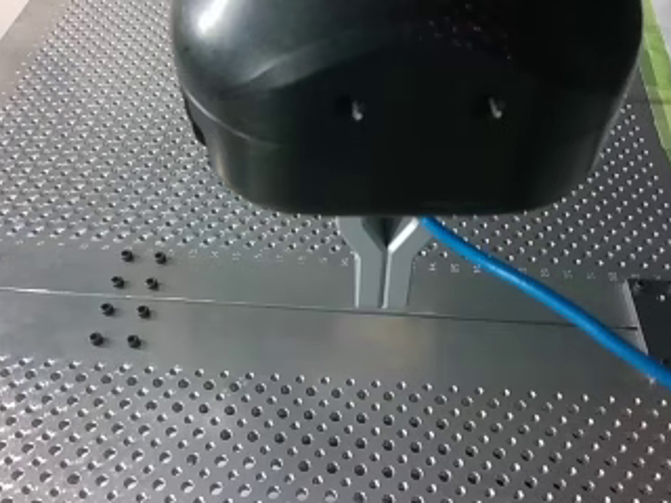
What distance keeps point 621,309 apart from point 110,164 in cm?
51.0

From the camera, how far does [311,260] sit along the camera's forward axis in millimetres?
579

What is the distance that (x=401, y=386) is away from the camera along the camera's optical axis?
1.636 ft

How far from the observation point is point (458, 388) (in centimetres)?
49.5

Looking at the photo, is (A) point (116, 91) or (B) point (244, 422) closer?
(B) point (244, 422)

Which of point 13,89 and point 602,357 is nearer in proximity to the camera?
point 602,357

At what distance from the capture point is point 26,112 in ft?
2.343

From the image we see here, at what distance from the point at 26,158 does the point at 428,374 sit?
0.468 meters

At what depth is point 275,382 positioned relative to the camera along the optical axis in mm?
494

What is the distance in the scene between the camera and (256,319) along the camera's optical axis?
53.4cm

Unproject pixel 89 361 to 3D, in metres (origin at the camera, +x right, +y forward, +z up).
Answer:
(-0.196, 0.505, -0.088)

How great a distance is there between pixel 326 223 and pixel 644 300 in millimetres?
290

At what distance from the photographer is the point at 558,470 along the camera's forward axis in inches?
17.82

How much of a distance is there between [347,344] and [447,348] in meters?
0.082

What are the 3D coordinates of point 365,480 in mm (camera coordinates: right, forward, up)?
(21, 444, -161)

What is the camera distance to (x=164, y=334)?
1.715 ft

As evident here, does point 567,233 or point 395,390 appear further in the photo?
point 567,233
